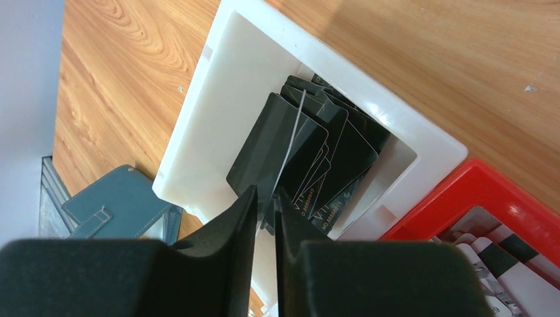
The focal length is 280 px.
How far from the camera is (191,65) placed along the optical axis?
267 mm

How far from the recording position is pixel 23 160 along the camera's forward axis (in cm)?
56.2

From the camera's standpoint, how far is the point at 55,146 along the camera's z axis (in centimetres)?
53.3

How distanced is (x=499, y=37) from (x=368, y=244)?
155mm

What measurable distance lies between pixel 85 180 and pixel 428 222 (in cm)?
53.3

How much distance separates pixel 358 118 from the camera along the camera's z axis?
0.543ft

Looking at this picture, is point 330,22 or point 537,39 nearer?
point 537,39

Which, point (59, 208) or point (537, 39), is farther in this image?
point (59, 208)

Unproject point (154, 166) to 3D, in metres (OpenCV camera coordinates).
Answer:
(-0.145, 0.012, 0.336)

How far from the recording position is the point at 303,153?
0.19 meters

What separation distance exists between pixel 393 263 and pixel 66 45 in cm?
54.9

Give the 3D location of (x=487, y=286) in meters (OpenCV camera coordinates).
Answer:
(0.105, 0.065, 0.140)

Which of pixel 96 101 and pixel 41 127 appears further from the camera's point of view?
pixel 41 127

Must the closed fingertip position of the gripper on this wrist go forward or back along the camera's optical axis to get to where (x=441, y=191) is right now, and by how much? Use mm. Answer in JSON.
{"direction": "back", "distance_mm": 61}

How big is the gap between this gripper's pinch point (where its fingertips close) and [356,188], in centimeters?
6.0

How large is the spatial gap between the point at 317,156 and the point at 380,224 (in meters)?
0.08

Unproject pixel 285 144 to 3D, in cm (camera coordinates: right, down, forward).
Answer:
(0.6, -0.8, 19.5)

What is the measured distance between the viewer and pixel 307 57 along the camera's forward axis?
0.11 meters

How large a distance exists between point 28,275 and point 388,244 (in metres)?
0.04

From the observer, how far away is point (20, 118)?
1.652 feet

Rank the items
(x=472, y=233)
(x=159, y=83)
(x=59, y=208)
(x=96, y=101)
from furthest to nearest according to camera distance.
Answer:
(x=59, y=208) > (x=96, y=101) > (x=159, y=83) > (x=472, y=233)

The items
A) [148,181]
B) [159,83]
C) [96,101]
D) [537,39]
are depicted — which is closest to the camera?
[537,39]

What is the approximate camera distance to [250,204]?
0.390 feet

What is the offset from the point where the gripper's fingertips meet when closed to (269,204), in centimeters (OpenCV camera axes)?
(0.0, 1.6, 6.1)

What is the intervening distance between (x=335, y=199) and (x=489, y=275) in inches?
3.42

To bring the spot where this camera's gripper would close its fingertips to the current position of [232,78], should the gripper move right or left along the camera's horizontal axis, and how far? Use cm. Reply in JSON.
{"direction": "left", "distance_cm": 1.9}

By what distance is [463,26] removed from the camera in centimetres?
14.2
